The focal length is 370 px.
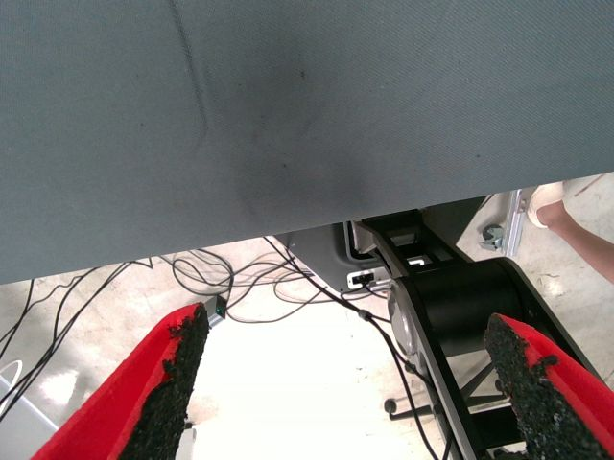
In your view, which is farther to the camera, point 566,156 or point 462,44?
point 566,156

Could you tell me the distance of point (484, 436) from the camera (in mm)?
370

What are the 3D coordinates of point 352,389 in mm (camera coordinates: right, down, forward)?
(191, 764, 1823)

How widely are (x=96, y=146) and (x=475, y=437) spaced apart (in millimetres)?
407

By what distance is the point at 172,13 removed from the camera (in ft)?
0.493

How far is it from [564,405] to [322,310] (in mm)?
1458

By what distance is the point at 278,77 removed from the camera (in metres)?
0.170

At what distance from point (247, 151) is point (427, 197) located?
0.348ft

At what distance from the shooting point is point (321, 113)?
0.598ft

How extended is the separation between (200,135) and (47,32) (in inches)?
2.75

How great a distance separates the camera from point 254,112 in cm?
17.7

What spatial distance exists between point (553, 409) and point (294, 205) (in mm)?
158

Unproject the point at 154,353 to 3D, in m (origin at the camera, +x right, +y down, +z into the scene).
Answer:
(-0.031, 0.023, 0.072)

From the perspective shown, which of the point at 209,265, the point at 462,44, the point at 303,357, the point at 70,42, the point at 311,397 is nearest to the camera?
the point at 70,42

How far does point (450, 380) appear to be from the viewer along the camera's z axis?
0.409 m

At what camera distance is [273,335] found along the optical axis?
1549 mm

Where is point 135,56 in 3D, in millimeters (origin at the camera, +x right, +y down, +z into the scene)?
(-76, -76, 157)

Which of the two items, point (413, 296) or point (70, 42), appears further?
point (413, 296)

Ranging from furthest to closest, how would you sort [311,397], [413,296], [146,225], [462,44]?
1. [311,397]
2. [413,296]
3. [146,225]
4. [462,44]

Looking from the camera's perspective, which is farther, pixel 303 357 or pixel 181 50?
pixel 303 357

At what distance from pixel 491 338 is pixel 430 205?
0.448 feet

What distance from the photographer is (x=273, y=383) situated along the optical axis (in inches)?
68.06

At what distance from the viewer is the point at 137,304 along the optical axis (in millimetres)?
1365
